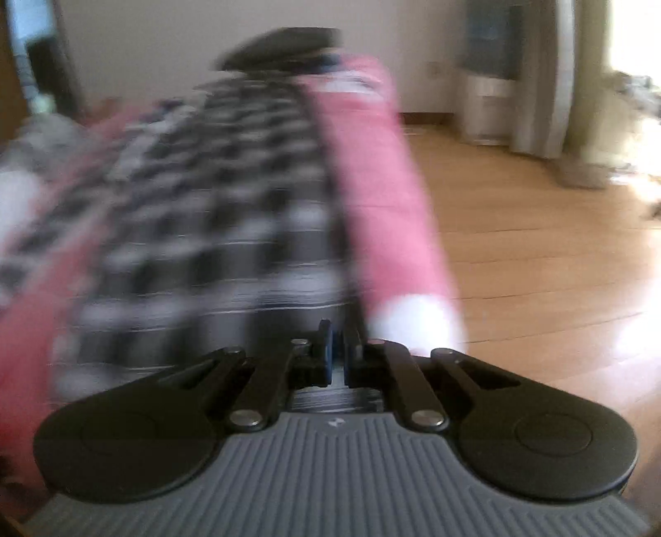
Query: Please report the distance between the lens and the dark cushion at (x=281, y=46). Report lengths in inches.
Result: 21.7
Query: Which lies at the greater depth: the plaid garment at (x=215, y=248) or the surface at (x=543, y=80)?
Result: surface at (x=543, y=80)
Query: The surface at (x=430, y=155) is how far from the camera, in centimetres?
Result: 130.3
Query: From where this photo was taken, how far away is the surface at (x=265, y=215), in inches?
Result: 10.5
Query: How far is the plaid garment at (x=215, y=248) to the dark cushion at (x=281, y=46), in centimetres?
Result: 55.9
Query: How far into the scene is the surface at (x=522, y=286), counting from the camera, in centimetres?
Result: 78.8
